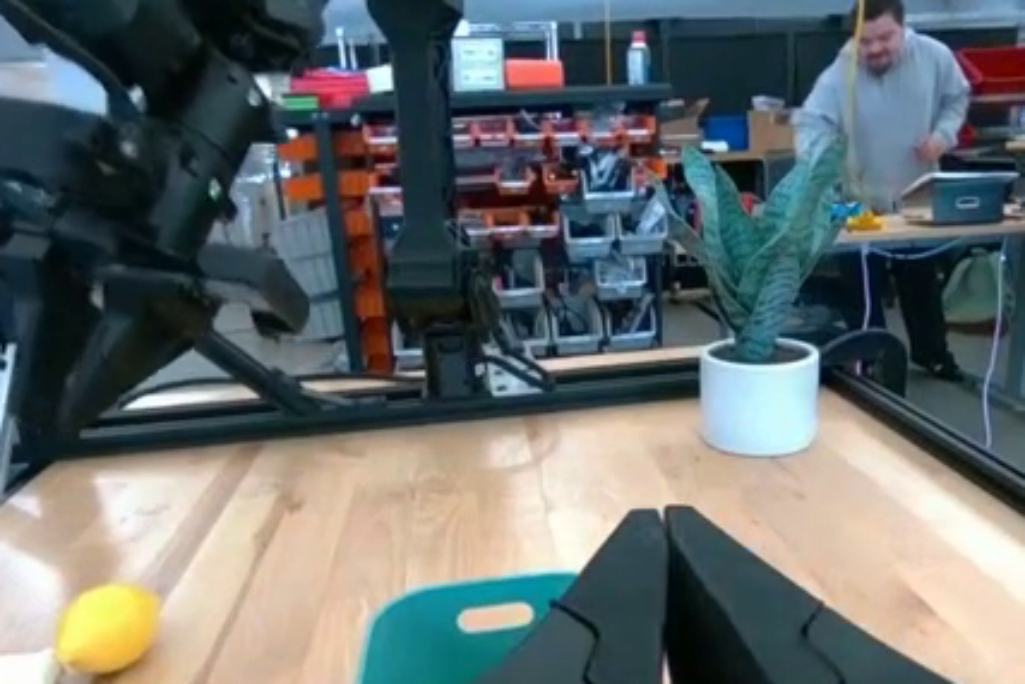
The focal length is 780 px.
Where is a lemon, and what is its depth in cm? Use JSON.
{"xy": [106, 632], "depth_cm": 35.6}
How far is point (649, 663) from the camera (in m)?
0.063
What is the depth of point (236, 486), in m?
0.567
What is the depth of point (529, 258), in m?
2.013
